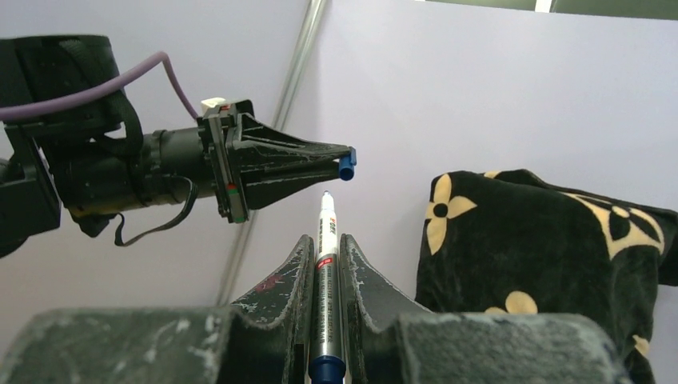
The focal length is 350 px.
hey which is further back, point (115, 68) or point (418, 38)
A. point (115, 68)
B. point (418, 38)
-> B.
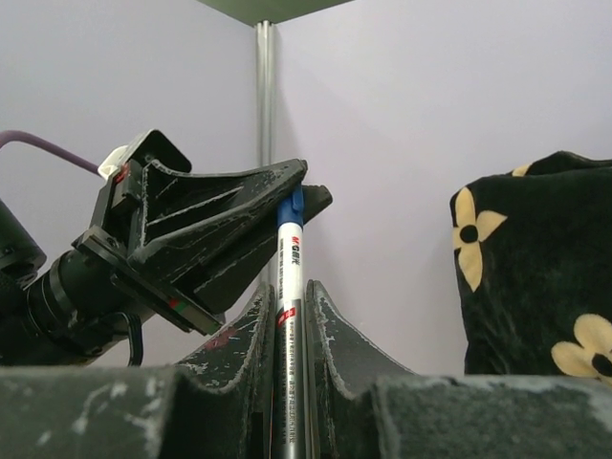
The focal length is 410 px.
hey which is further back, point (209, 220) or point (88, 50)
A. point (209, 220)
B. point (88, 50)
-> B.
